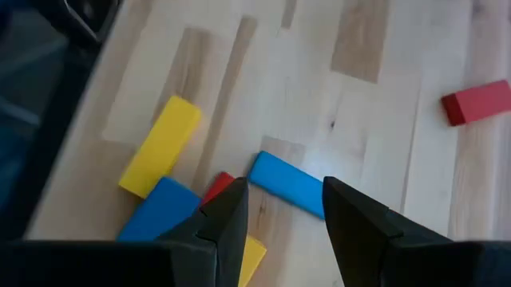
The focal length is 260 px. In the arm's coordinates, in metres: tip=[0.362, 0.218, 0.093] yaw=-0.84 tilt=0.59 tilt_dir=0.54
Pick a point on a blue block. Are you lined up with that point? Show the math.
Blue block: pixel (274, 174)
Where the gripper would land: (256, 195)
Gap right in the picture ≈ 0.011 m
Gap up in the picture ≈ 0.015 m
Picture right, in the arm's axes = (cos(yaw), sin(yaw)) = (cos(-0.84), sin(-0.84)) = (0.667, -0.745)
Picture up, in the arm's axes = (-sin(yaw), cos(yaw)) = (0.745, 0.667)
Move = gap right × picture right + gap up × picture up = 0.011 × (0.667, -0.745) + 0.015 × (0.745, 0.667) = (0.019, 0.002) m
Target = tip + move = (0.362, 0.218) + (0.019, 0.002) = (0.381, 0.220) m
Distance to move = √(0.019² + 0.002²) = 0.019 m
Lined up (within 0.02 m)? 0.019 < 0.02, so yes
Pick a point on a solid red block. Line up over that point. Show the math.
Solid red block: pixel (480, 102)
Where the gripper would land: (256, 195)
Gap right in the picture ≈ 0.200 m
Gap up in the picture ≈ 0.084 m
Picture right, in the arm's axes = (cos(yaw), sin(yaw)) = (cos(-0.84), sin(-0.84)) = (0.667, -0.745)
Picture up, in the arm's axes = (-sin(yaw), cos(yaw)) = (0.745, 0.667)
Move = gap right × picture right + gap up × picture up = 0.200 × (0.667, -0.745) + 0.084 × (0.745, 0.667) = (0.196, -0.093) m
Target = tip + move = (0.362, 0.218) + (0.196, -0.093) = (0.558, 0.125) m
Distance to move = √(0.196² + (-0.093)²) = 0.217 m
Lined up before the move (within 0.02 m)? 0.217 ≥ 0.02, so no
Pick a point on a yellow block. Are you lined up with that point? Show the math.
Yellow block: pixel (155, 159)
Where the gripper would land: (256, 195)
Gap right in the picture ≈ -0.074 m
Gap up in the picture ≈ 0.024 m
Picture right, in the arm's axes = (cos(yaw), sin(yaw)) = (cos(-0.84), sin(-0.84)) = (0.667, -0.745)
Picture up, in the arm's axes = (-sin(yaw), cos(yaw)) = (0.745, 0.667)
Move = gap right × picture right + gap up × picture up = -0.074 × (0.667, -0.745) + 0.024 × (0.745, 0.667) = (-0.031, 0.071) m
Target = tip + move = (0.362, 0.218) + (-0.031, 0.071) = (0.331, 0.289) m
Distance to move = √((-0.031)² + 0.071²) = 0.077 m
Lined up (within 0.02 m)? 0.077 ≥ 0.02, so no
